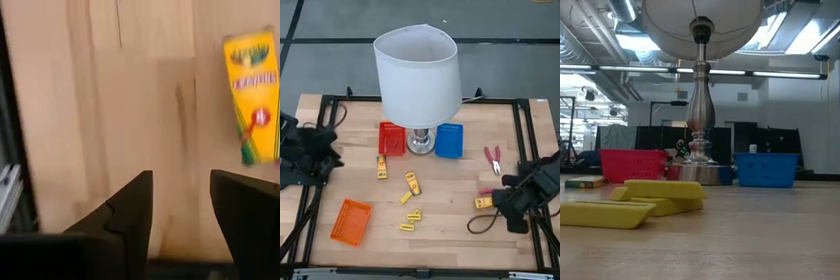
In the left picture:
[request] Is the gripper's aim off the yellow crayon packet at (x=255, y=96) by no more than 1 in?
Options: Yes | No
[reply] No
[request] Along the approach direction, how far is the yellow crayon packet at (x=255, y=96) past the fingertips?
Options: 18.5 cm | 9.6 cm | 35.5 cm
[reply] 9.6 cm
